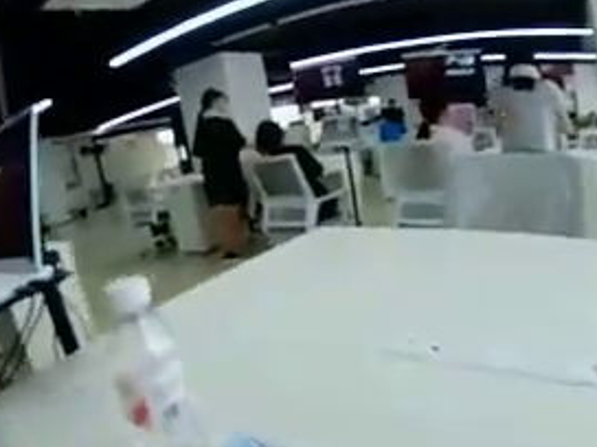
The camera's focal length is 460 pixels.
i need the depth for the surface at <415, 18>
about 559 centimetres
Which is closer: the surface at <341, 351>, the surface at <422, 95>?
the surface at <341, 351>
depth from camera for the surface at <137, 47>
about 484 centimetres
distance the surface at <435, 108> and the surface at <314, 185>
about 94 centimetres
Depth reading at the surface at <314, 185>?
about 304 centimetres
